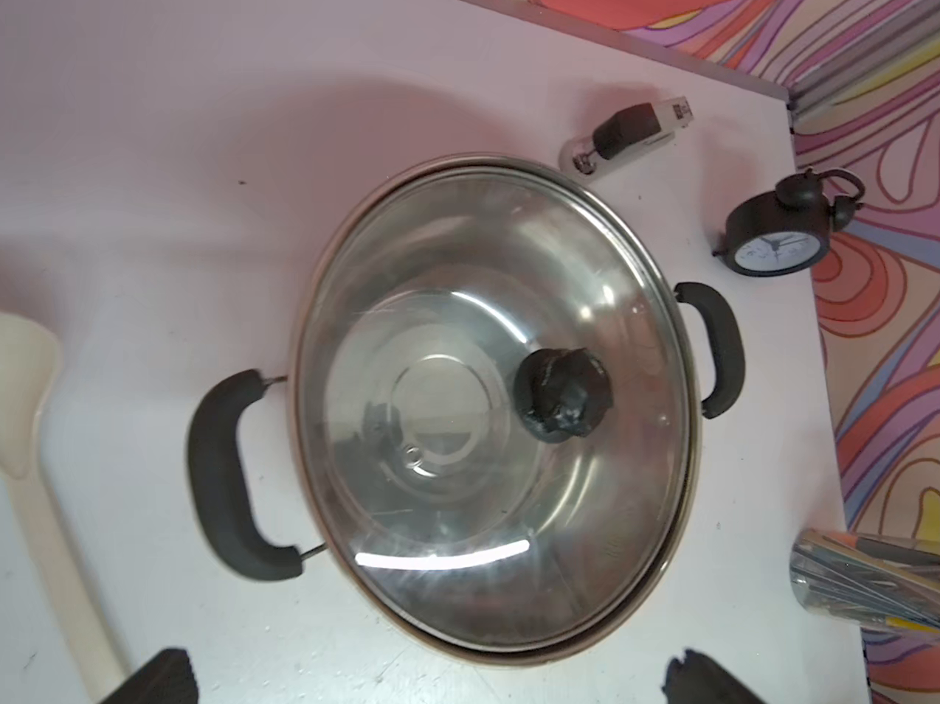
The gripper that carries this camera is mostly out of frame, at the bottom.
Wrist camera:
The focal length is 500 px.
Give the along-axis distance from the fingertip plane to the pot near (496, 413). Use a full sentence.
For the fingertips to be even with the pot near (496, 413), the arm must advance 28.8 centimeters.
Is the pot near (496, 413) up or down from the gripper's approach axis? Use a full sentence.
To aim directly at the pot near (496, 413), the end effector must shift, in its own frame, down.
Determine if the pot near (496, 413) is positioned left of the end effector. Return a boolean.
false
